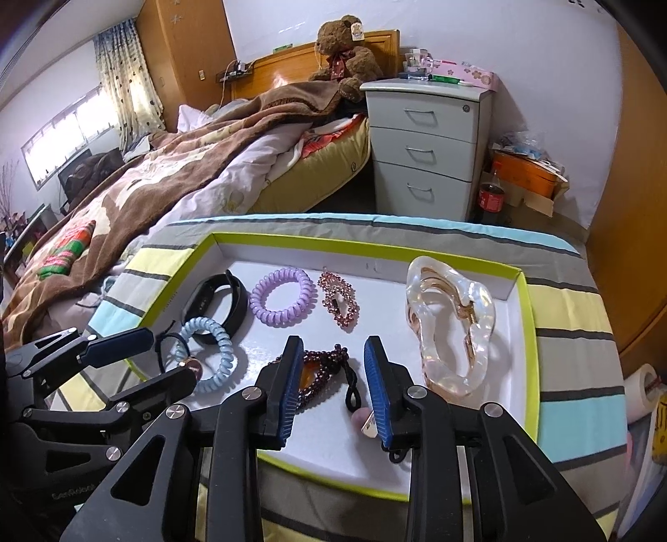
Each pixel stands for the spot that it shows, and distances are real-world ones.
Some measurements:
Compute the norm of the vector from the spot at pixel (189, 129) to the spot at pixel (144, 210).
approx. 134.2 cm
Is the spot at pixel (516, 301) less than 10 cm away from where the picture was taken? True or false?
false
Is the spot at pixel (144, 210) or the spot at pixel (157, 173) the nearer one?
the spot at pixel (144, 210)
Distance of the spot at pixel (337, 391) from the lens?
approx. 14.8 cm
